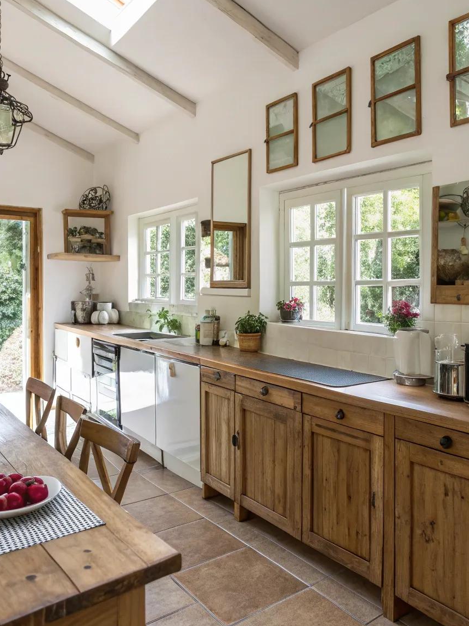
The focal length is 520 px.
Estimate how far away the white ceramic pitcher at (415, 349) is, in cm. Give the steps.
Endpoints: (412, 327), (412, 376)
Actual size ≈ 21.9 cm
Apparent size = 376 - 327 = 49 px
Depth = focal length · actual size / apparent size = 520 · 21.9 / 49 = 232.4 cm
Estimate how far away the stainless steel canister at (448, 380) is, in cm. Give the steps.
Endpoints: (448, 361), (448, 399)
Actual size ≈ 14.6 cm
Apparent size = 399 - 361 = 38 px
Depth = focal length · actual size / apparent size = 520 · 14.6 / 38 = 199.8 cm
